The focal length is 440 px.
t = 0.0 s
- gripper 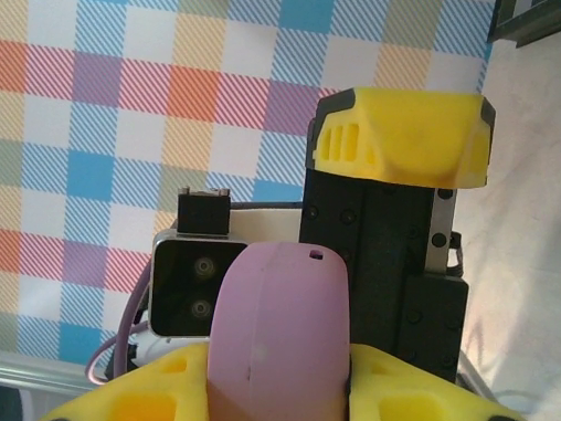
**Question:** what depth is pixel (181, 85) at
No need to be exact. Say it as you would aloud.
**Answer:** Seventy-six centimetres.

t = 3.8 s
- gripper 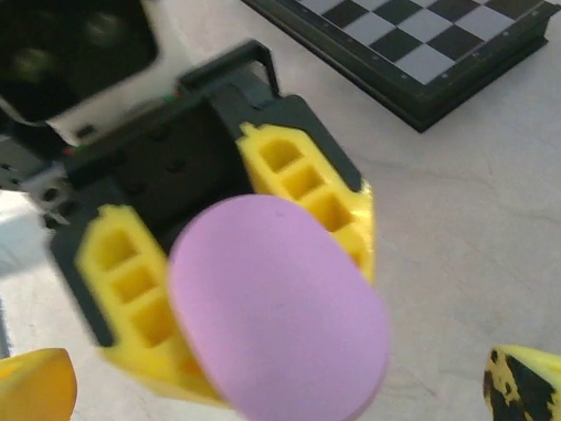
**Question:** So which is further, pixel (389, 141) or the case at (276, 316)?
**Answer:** Pixel (389, 141).

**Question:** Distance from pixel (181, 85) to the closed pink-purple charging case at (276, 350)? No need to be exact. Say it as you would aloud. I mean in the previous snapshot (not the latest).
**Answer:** Seventy-four centimetres.

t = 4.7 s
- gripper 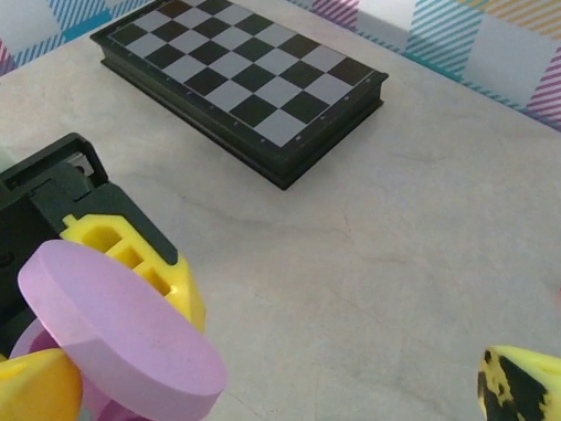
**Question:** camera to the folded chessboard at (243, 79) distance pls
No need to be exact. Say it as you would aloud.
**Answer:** Fifty-one centimetres.

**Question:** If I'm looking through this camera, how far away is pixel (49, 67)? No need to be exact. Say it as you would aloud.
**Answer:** Sixty-one centimetres.

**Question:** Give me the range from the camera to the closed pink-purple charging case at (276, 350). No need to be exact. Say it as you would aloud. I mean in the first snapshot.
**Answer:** Seven centimetres.

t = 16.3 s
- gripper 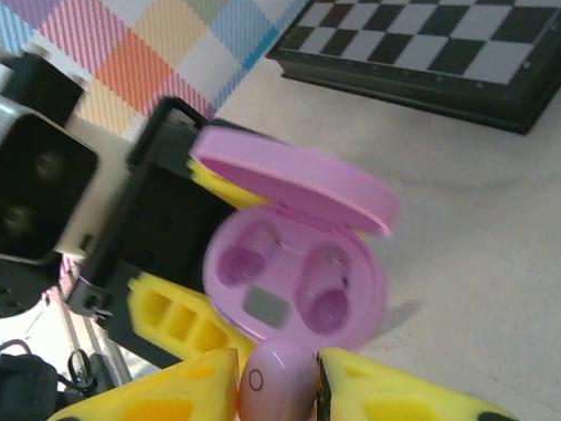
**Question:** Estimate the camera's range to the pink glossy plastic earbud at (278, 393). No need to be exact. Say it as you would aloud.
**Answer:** Eight centimetres.

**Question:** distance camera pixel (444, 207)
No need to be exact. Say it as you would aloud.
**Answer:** Thirty-eight centimetres.

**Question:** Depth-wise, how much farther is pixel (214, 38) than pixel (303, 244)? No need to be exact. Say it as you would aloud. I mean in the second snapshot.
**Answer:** Forty-six centimetres.

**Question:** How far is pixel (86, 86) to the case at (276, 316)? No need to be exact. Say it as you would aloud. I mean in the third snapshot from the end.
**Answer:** Seven centimetres.

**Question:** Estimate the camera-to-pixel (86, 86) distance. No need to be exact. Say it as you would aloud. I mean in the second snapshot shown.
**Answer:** Eleven centimetres.

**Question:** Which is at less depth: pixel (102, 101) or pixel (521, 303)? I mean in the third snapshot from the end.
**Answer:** Pixel (102, 101).

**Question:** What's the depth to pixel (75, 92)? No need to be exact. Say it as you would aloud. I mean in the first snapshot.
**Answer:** Seventy-six centimetres.

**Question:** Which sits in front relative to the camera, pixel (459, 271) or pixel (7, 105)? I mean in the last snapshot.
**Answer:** Pixel (7, 105).

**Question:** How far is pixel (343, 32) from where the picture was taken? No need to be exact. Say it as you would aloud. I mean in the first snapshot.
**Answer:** Seventy-three centimetres.

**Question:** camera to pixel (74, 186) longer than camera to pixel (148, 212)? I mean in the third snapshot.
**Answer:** No.

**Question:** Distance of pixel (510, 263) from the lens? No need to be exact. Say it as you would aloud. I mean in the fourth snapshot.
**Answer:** Thirty-two centimetres.

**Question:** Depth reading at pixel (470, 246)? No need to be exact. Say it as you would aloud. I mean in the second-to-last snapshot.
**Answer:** Forty-one centimetres.

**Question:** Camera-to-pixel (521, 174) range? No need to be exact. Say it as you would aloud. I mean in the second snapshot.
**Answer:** Thirty-eight centimetres.

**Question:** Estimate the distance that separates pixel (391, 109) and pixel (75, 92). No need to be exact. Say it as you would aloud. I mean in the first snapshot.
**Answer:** Seventy-nine centimetres.

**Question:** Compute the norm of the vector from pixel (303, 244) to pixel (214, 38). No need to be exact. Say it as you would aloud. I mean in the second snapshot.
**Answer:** Fifty-three centimetres.

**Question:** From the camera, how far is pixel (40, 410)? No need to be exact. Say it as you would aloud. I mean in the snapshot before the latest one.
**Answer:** Eight centimetres.

